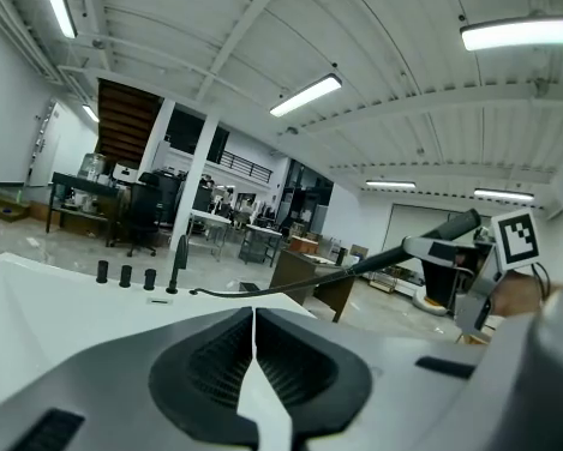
What depth would a depth sensor at the camera report for the spot at pixel x=204, y=143 in feet? Roughly is fine. Reply in plain English. Somewhere near 10 feet.
I'd like to know the distance between the spot at pixel x=220, y=91 and the spot at pixel x=204, y=143. (Unit: feet) Roughly is fine. Reply in plain English. The distance is about 3 feet.
Which is further into the scene, the spot at pixel x=101, y=258 or the spot at pixel x=277, y=109? Reply in plain English. The more distant is the spot at pixel x=277, y=109.
I'd like the distance from the camera to the spot at pixel x=300, y=110. (Unit: feet) Roughly is fine. Reply in plain English. The camera is 9 feet from the spot at pixel x=300, y=110.
Quick one: depth of the spot at pixel x=281, y=91 in feet? Roughly is fine. Reply in plain English. Around 8 feet.
Compute the norm of the vector from the spot at pixel x=101, y=258 to the spot at pixel x=300, y=110. (Unit: feet) Roughly is fine. Reply in plain English. approx 12 feet
Which one is deeper in the image, the spot at pixel x=220, y=91 or the spot at pixel x=395, y=274? Reply in plain English. Farther: the spot at pixel x=395, y=274
Give me the direct distance from the spot at pixel x=281, y=91 to the spot at pixel x=395, y=274. (Unit: feet) Roughly is fine. Reply in plain English. Roughly 17 feet in a straight line.
